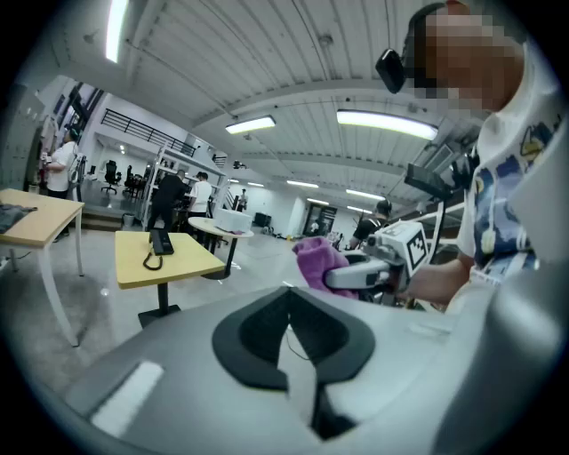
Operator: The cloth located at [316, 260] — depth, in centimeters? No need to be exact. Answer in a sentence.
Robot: The z-distance from the camera to the cloth located at [316, 260] is 17 centimeters.
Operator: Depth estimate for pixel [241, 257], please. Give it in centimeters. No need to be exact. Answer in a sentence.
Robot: The camera is separated from pixel [241, 257] by 284 centimeters.
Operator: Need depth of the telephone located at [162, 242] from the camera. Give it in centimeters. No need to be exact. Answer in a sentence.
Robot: The camera is separated from the telephone located at [162, 242] by 63 centimeters.
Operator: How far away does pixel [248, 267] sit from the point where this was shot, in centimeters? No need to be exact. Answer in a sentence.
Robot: Along the camera's viewing axis, pixel [248, 267] is 251 centimeters out.
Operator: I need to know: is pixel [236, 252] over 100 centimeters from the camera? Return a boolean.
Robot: True
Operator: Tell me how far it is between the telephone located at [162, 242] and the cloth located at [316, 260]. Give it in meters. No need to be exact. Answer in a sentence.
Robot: A string stretched from the telephone located at [162, 242] to the cloth located at [316, 260] would measure 0.91 meters.
